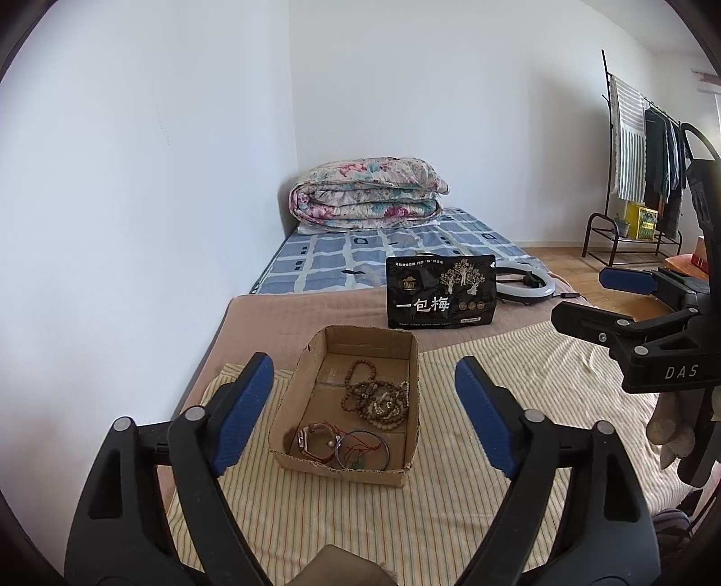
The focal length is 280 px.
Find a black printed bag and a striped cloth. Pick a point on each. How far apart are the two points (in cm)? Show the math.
Black printed bag: at (431, 291), depth ≈ 55.6 cm
Striped cloth: at (286, 513), depth ≈ 24.0 cm
Gap across the image ≈ 35.0 cm
Depth gap = 55.6 - 24.0 = 31.6 cm
Straight-line distance = √(gap across the image² + depth gap²) = √(35.0² + 31.6²) = 47.2 cm
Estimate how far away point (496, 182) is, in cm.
165.6
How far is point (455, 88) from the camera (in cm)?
136.7
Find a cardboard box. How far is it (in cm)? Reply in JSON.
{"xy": [316, 389], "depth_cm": 42.7}
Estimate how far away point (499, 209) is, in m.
1.746
